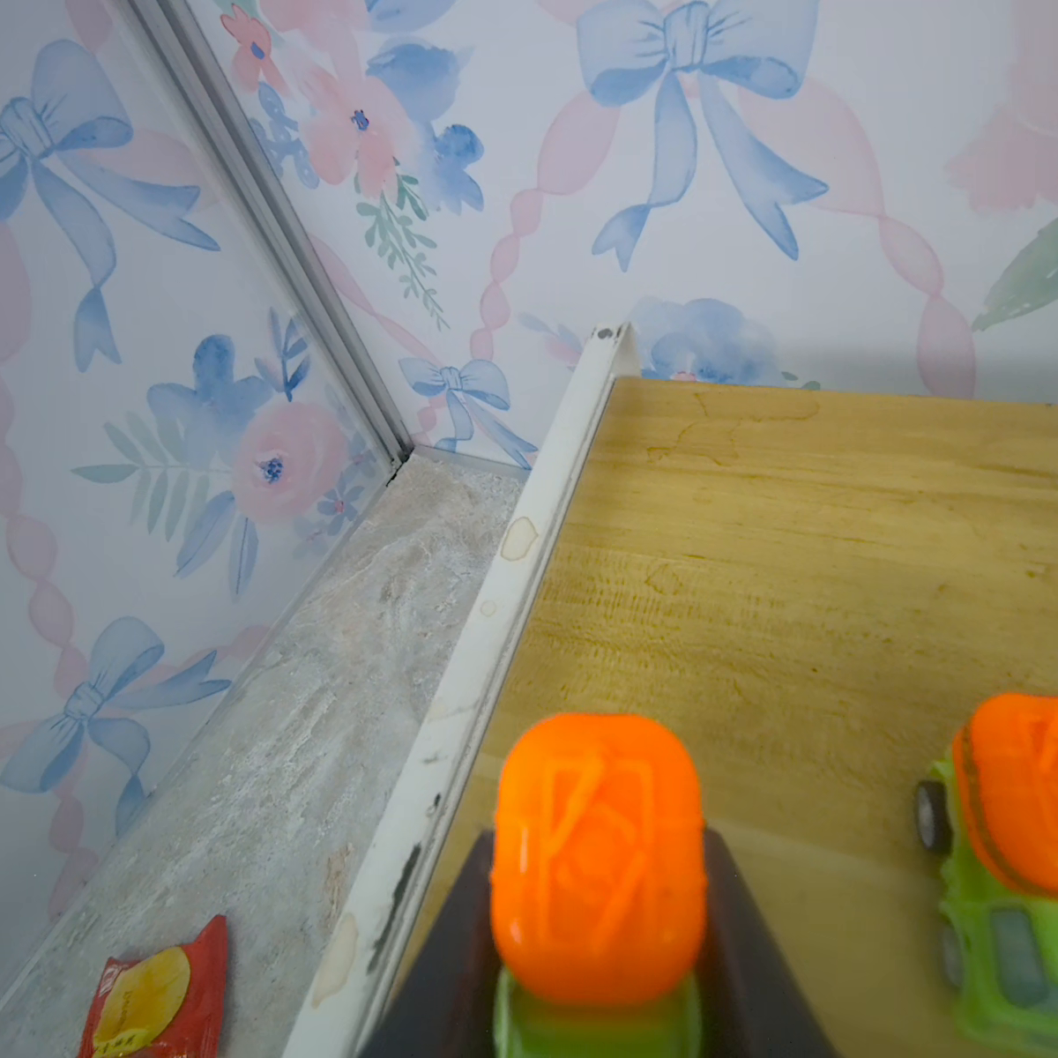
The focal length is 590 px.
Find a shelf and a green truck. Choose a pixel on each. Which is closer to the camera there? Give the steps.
Shelf: pixel (848, 567), depth ~ 16.3 cm
Green truck: pixel (599, 805), depth ~ 7.1 cm
Depths: 7.1 < 16.3
Closer: green truck
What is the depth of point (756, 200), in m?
0.395
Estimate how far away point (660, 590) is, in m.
0.168
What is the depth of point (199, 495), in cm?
56.9
